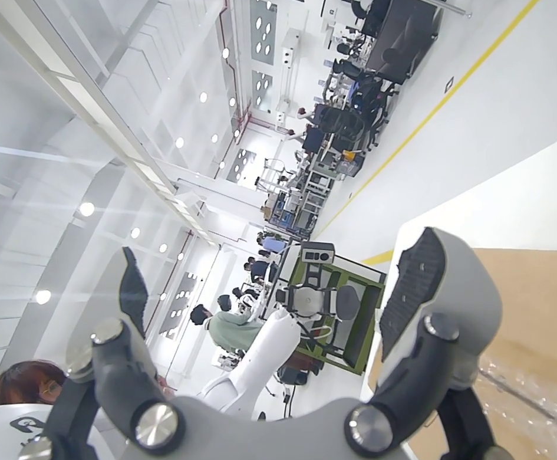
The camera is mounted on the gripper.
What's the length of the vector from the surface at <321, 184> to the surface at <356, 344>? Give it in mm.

~4421mm

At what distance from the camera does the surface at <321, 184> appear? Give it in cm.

~604.0cm

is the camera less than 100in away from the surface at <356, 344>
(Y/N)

Y

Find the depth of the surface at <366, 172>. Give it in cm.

~444.0cm

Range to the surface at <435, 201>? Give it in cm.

~209.4cm

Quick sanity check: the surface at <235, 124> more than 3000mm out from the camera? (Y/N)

Y

